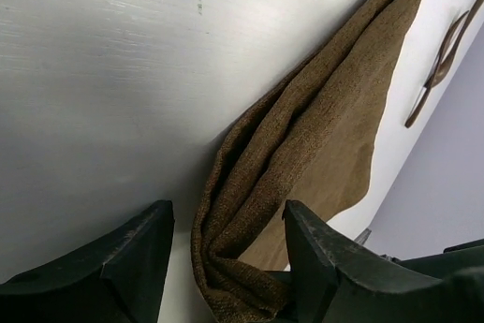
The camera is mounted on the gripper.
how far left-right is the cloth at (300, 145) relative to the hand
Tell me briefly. 3.2 cm right, approximately.
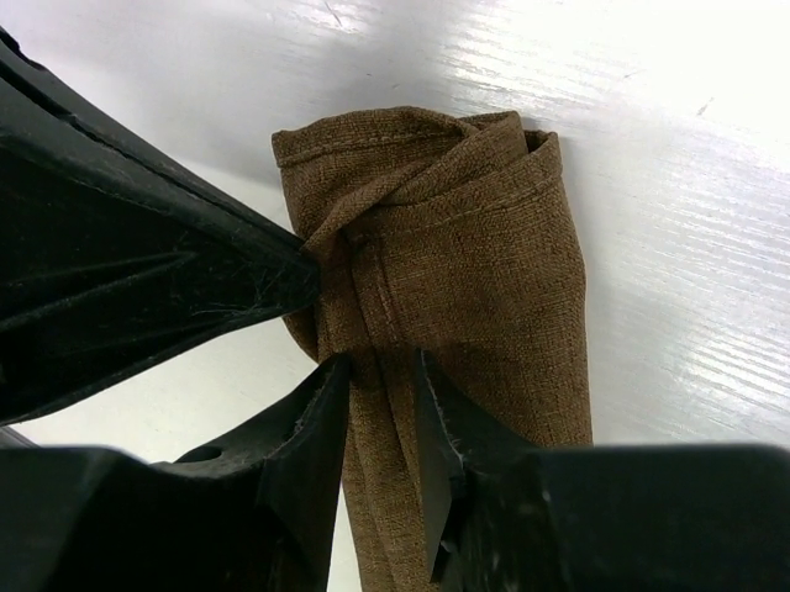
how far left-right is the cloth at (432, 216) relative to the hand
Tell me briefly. 1.5 cm right, approximately.
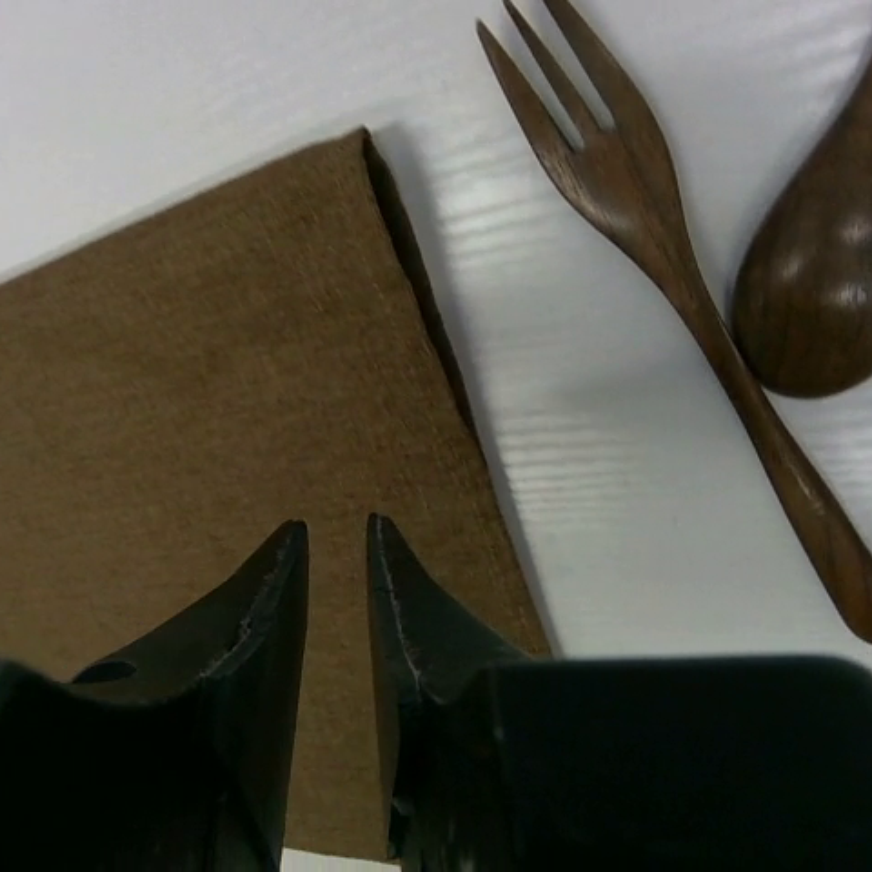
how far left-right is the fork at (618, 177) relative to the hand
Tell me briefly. 6.1 cm right, approximately.
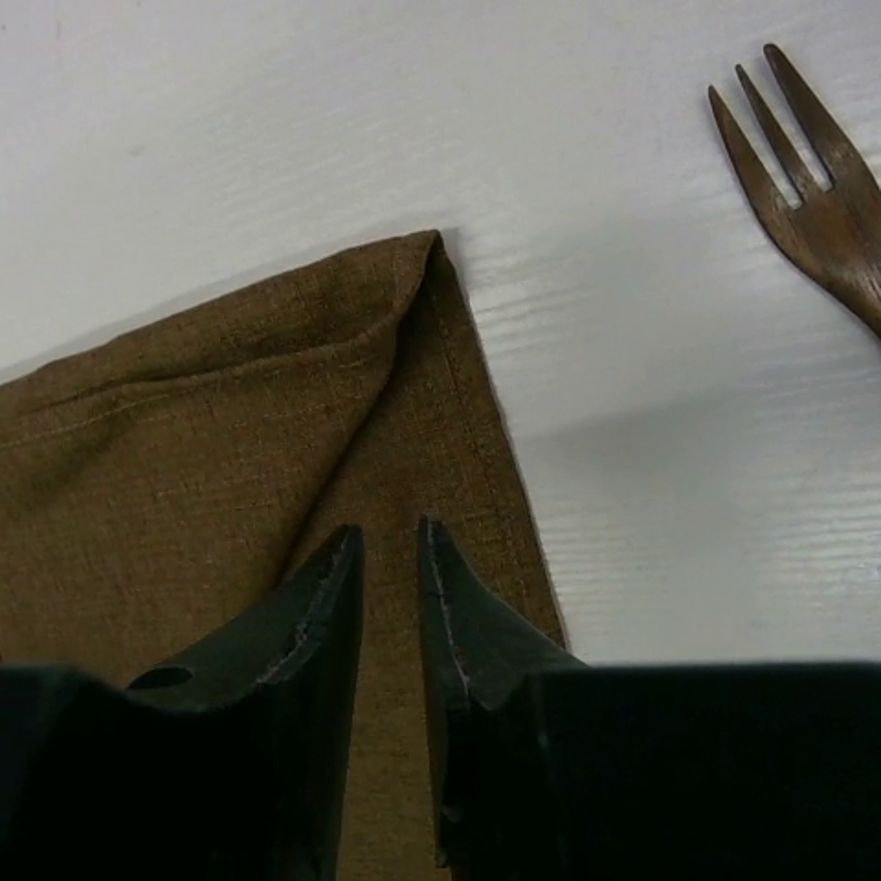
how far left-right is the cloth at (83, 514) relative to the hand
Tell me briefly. 11.0 cm left, approximately.
